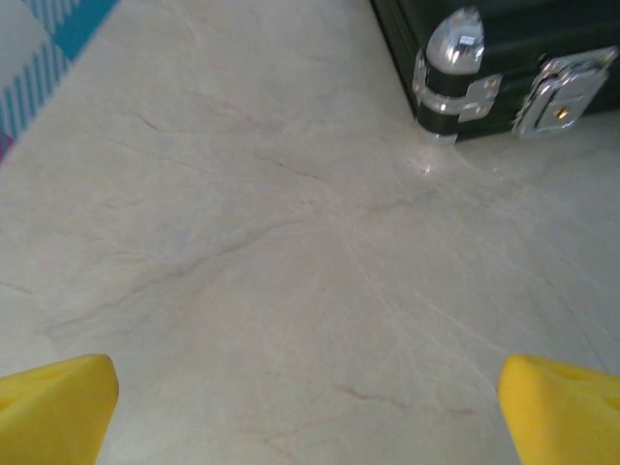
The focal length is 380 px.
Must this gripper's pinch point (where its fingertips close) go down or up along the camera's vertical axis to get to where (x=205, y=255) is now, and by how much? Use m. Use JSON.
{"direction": "up", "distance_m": 0.025}

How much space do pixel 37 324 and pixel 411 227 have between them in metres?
0.18

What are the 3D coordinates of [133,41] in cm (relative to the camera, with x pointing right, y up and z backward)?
(-12.0, 13.5, -26.4)

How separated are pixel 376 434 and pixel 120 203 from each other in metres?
0.16

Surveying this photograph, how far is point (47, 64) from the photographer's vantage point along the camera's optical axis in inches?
12.10

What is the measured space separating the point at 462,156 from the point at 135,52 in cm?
22.4

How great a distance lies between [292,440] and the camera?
0.454 feet

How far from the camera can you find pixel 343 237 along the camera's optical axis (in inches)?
6.79

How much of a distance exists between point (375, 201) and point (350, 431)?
98mm

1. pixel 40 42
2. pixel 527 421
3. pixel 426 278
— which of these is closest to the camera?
pixel 527 421

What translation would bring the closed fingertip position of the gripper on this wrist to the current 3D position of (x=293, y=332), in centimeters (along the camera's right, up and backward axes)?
(-0.6, -0.6, -6.4)

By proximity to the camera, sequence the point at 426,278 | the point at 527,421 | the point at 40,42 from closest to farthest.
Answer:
the point at 527,421
the point at 426,278
the point at 40,42

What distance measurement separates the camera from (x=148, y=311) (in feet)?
0.56

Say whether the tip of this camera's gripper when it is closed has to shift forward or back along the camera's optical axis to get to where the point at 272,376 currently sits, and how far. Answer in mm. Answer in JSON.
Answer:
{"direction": "forward", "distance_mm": 57}

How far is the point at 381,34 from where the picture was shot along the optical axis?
231mm

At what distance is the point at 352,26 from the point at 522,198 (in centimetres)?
15.0

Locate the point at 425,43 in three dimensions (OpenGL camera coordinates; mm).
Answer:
(48, 76, -150)

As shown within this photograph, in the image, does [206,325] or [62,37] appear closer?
[206,325]

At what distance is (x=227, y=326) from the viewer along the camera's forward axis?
0.16 metres

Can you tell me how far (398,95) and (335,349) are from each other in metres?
0.14

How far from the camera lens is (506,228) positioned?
163 millimetres

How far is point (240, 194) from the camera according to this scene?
7.53 inches

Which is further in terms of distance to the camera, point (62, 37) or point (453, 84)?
point (62, 37)

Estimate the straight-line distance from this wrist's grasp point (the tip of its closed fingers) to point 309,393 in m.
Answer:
0.06

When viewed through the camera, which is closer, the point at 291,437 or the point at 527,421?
the point at 527,421

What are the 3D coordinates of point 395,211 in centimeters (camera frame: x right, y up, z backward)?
(4.2, 1.0, -17.5)

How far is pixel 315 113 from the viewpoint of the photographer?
0.684 ft
